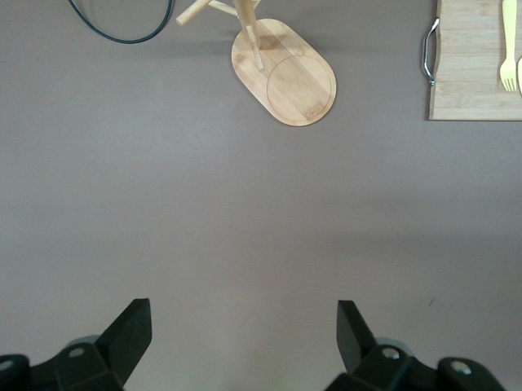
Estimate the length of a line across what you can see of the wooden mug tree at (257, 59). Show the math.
Physical span ≈ 12.6 cm
Edges: (240, 77), (289, 27)
Apparent span = √((289 − 240)² + (77 − 27)²) = 70 px
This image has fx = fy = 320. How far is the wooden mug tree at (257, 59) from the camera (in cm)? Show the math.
Distance from the camera = focal length × physical span / apparent span = 320 × 12.6 / 70 = 57.6 cm
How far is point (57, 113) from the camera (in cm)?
62.6
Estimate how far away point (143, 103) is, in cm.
61.5
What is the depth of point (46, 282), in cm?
67.3
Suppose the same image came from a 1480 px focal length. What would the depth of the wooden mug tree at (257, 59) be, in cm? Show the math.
Distance from the camera = focal length × physical span / apparent span = 1480 × 12.6 / 70 = 266.4 cm
